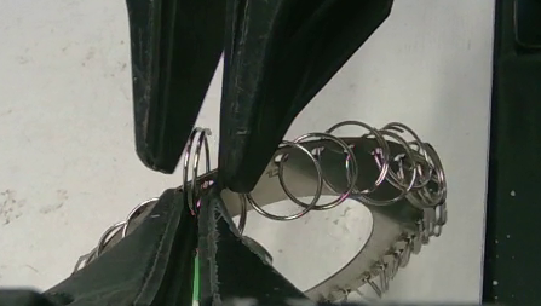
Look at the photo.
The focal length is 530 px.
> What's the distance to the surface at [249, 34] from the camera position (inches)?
4.7 inches
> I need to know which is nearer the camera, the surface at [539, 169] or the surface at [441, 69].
the surface at [539, 169]
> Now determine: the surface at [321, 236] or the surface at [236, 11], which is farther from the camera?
the surface at [321, 236]
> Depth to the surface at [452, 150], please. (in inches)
13.5 inches
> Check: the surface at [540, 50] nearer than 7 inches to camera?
no
